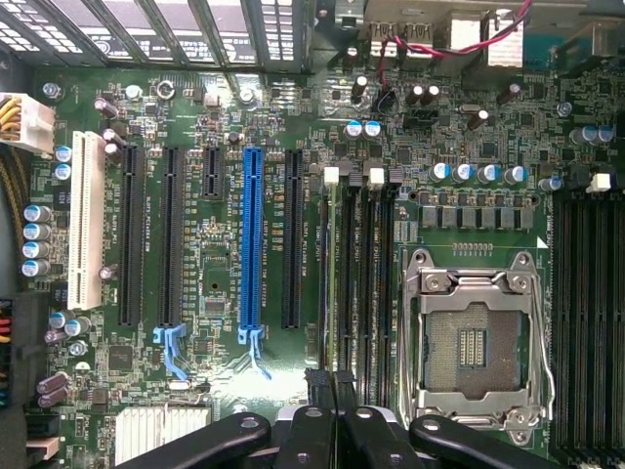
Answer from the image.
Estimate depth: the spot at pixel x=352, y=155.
About 20.4cm
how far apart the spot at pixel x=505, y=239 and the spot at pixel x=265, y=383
About 14.9cm
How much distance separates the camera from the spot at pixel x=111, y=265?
About 19.4cm
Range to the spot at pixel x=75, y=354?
About 19.7cm
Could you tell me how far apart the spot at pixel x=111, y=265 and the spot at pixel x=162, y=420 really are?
About 8.2cm
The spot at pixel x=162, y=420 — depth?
About 19.1cm
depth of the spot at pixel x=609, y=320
About 20.5cm
